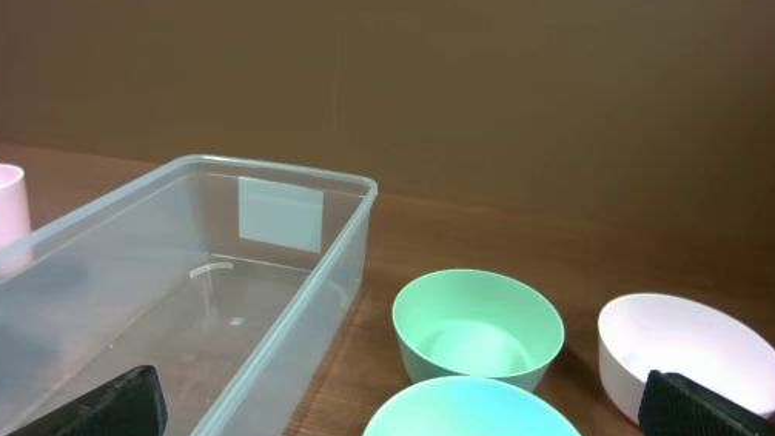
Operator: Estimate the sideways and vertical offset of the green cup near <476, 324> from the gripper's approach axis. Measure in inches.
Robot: 1.8 inches right, 7.0 inches down
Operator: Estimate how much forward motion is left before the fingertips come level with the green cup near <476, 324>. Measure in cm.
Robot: About 25.5 centimeters
